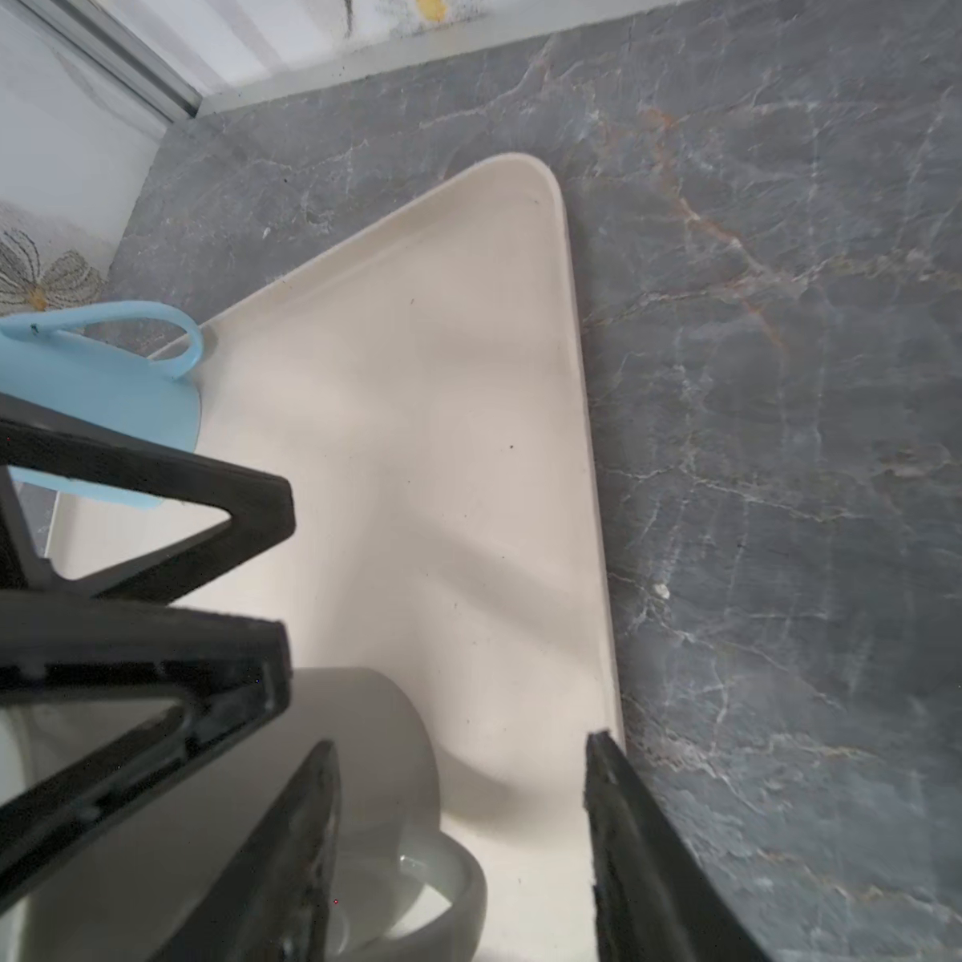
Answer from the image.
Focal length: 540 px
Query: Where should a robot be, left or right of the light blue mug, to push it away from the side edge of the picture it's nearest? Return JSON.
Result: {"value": "left"}
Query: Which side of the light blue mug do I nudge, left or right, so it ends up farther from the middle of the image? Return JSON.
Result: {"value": "right"}
